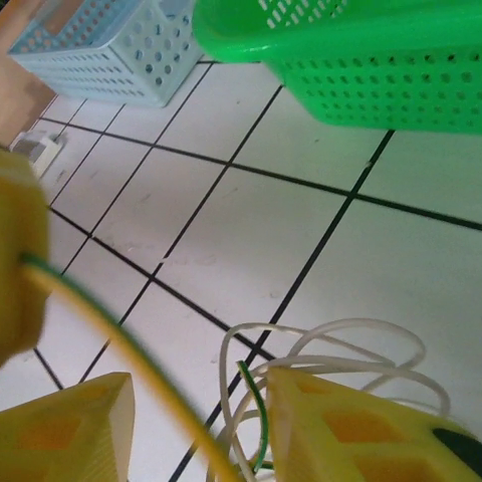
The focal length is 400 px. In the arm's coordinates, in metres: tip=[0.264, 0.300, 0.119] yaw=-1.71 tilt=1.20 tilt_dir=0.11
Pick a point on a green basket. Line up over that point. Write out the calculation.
Green basket: at (387, 64)
Spot straight below the gripper: (338, 460)
Error right in the image: about 0.075 m
Error up in the image: about 0.129 m
Image right, in the arm's axes = (cos(yaw), sin(yaw)) = (cos(-1.71), sin(-1.71)) = (-0.139, -0.990)
Image up, in the arm's axes = (-sin(yaw), cos(yaw)) = (0.990, -0.139)
Move = error right * image right + error up * image up = 0.075 * (-0.139, -0.990) + 0.129 * (0.990, -0.139) = (0.117, -0.092) m
Target = tip + move = (0.264, 0.300) + (0.117, -0.092) = (0.381, 0.208) m
Length of the move = sqrt(0.117^2 + (-0.092)^2) = 0.149 m
Already lined up (within 0.02 m)? 0.149 >= 0.02, so no
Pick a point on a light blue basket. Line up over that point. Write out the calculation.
Light blue basket: at (122, 50)
Spot straight below the gripper: (338, 460)
Error right in the image: about -0.082 m
Error up in the image: about 0.302 m
Image right, in the arm's axes = (cos(yaw), sin(yaw)) = (cos(-1.71), sin(-1.71)) = (-0.139, -0.990)
Image up, in the arm's axes = (-sin(yaw), cos(yaw)) = (0.990, -0.139)
Move = error right * image right + error up * image up = -0.082 * (-0.139, -0.990) + 0.302 * (0.990, -0.139) = (0.310, 0.039) m
Target = tip + move = (0.264, 0.300) + (0.310, 0.039) = (0.574, 0.339) m
Length of the move = sqrt(0.310^2 + 0.039^2) = 0.312 m
Already lined up (within 0.02 m)? 0.312 >= 0.02, so no
